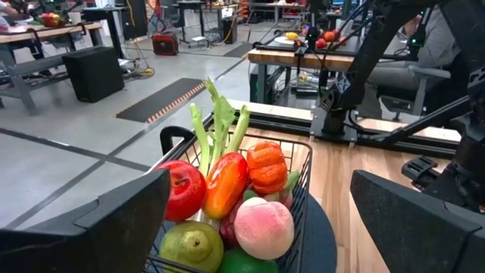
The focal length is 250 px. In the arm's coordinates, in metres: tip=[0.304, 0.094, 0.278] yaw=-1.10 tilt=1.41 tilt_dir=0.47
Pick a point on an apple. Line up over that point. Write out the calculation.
Apple: at (184, 189)
Spot straight below the gripper: below the image
Error right in the image ≈ -0.089 m
Error up in the image ≈ 0.156 m
Image right, in the arm's axes = (cos(yaw), sin(yaw)) = (cos(-1.10), sin(-1.10)) = (0.454, -0.891)
Image up, in the arm's axes = (-sin(yaw), cos(yaw)) = (0.891, 0.454)
Move = error right × image right + error up × image up = -0.089 × (0.454, -0.891) + 0.156 × (0.891, 0.454) = (0.099, 0.150) m
Goal = tip + move = (0.304, 0.094) + (0.099, 0.150) = (0.403, 0.244) m
Distance to move = √(0.099² + 0.150²) = 0.180 m
Lined up to begin with (within 0.02 m)? 0.180 ≥ 0.02, so no
